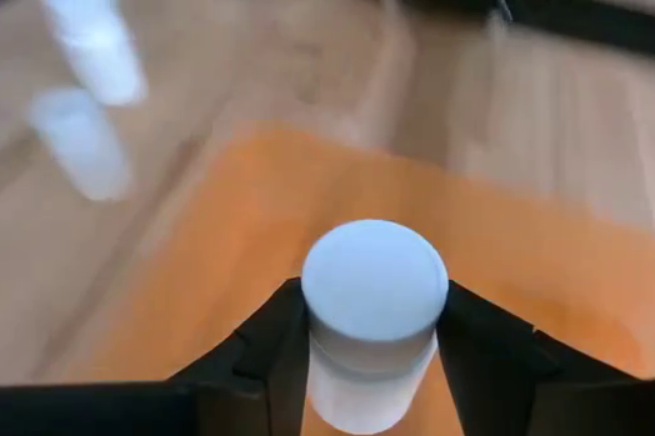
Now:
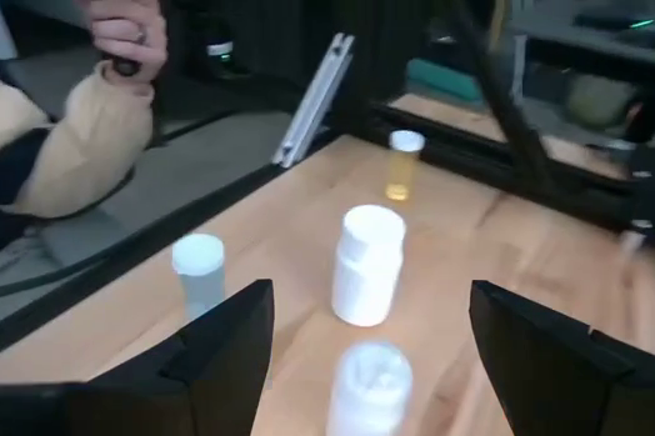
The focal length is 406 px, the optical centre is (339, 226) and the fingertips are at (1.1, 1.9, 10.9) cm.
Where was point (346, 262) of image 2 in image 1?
[71, 41]
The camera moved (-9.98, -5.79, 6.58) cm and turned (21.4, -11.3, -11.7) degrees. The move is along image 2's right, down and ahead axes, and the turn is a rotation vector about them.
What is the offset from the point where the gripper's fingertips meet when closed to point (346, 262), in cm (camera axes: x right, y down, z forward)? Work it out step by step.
In image 1: (71, 41)
Lens distortion: small
Without the rotation = (71, 41) rotated by (-21.4, 11.3, 11.7) degrees = (214, 179)
Disparity in x = 214 - 346 = -132 px
Pixels from centre = 214 - 339 = -125 px
Depth = (focal length * move right - pixels from centre * move ahead) / disparity = (406 * (-9.98) - (-125) * 6.58) / (-132) = (-4051.88 - (-822.5)) / (-132) = -3229.38 / (-132) = 24.5 cm
Right of the camera = (x - centre x) * depth / focal length = (346 - 339) * 24.5 / 406 = 0.4 cm
Down from the camera = (y - centre y) * depth / focal length = (262 - 226) * 24.5 / 406 = 2.2 cm
From the fingertips = (right, down, depth) - fingertips = (0.4, 2.2, 24.5) - (1.1, 1.9, 10.9) = (-0.7, 0.3, 13.6) cm
Between the fingers? no
